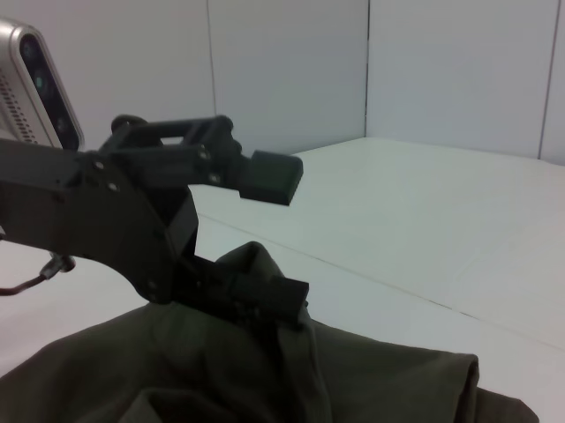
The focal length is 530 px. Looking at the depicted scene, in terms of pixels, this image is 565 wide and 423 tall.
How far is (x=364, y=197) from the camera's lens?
2.662ft

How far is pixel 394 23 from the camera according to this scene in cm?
114.6

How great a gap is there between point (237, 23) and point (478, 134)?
0.517m

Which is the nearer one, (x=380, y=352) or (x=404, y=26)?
(x=380, y=352)

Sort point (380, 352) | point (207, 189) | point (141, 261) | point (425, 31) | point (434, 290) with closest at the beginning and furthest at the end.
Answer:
1. point (141, 261)
2. point (380, 352)
3. point (434, 290)
4. point (207, 189)
5. point (425, 31)

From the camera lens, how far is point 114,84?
2.872ft

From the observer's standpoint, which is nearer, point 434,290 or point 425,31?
point 434,290

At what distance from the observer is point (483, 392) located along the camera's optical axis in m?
0.343

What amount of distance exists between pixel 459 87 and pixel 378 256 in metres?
0.616

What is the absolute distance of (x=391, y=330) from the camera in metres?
0.441

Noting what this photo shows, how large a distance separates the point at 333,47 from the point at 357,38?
0.232 ft

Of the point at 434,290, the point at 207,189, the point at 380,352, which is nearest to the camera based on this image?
the point at 380,352

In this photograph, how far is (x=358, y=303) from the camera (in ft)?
1.600

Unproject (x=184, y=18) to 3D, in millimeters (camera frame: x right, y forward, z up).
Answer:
(-176, 925, 335)

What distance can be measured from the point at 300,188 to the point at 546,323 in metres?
0.500

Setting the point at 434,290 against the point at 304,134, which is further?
the point at 304,134

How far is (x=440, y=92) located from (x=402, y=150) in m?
0.138

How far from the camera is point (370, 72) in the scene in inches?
48.18

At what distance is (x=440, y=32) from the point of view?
1074mm

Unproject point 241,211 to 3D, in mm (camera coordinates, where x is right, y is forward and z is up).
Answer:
(-67, 771, 1)

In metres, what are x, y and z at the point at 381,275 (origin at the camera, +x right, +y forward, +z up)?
(0.095, 0.542, -0.063)

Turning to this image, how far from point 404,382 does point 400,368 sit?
0.014 metres

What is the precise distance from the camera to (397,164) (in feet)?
3.307
